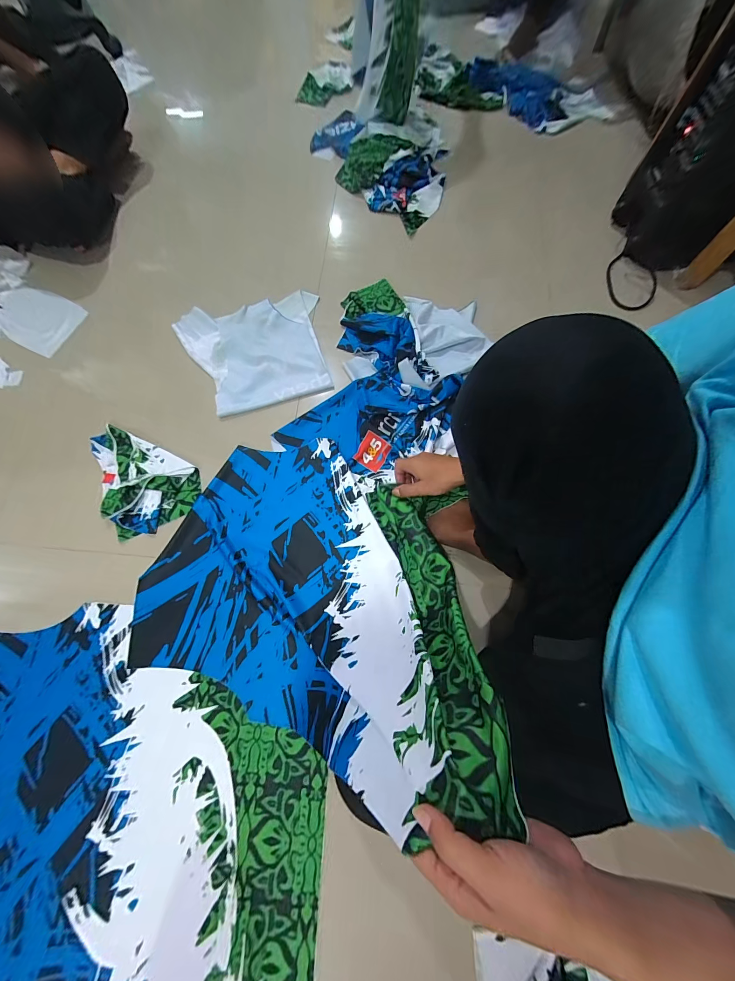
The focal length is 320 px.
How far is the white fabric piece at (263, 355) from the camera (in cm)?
77.8
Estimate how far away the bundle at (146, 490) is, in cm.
67.6
